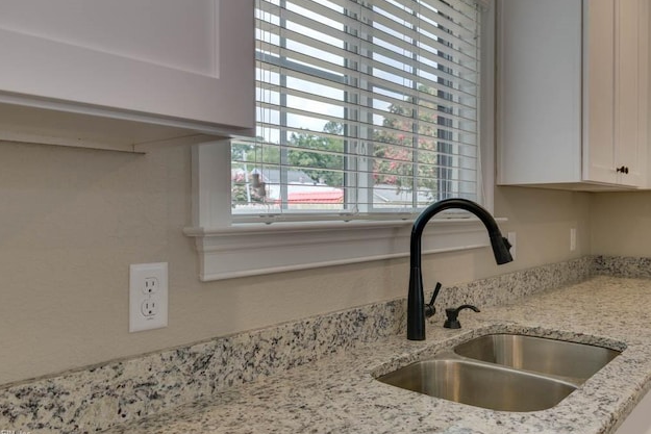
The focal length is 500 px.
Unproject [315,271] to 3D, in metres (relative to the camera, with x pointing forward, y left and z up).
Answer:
(1.18, 0.02, -0.13)

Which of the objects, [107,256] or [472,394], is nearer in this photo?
[107,256]

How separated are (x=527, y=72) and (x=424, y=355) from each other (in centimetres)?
116

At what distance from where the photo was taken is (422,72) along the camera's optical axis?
62.7 inches

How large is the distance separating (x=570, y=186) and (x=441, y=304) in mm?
911

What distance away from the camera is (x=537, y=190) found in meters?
2.16

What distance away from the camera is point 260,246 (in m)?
1.05

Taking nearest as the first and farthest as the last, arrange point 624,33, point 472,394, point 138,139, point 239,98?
point 239,98 < point 138,139 < point 472,394 < point 624,33

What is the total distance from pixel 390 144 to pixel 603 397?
2.63 ft

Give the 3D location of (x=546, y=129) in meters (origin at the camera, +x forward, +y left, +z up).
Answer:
(1.77, -0.79, 0.31)

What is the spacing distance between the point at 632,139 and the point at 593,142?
19.8 inches

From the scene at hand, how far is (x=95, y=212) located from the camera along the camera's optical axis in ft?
2.64

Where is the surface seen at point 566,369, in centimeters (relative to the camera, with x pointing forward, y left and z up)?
(139, -67, -43)

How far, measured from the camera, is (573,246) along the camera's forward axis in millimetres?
2525

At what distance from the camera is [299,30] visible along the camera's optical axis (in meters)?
1.21

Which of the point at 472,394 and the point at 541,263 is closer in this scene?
the point at 472,394

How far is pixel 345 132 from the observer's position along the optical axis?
1.33m

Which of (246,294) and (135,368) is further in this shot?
(246,294)

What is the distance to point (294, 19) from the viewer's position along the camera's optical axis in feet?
3.75

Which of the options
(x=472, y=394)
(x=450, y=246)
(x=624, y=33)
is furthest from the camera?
(x=624, y=33)

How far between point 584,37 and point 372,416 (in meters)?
1.51

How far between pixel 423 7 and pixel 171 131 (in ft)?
3.75

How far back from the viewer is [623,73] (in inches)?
78.0
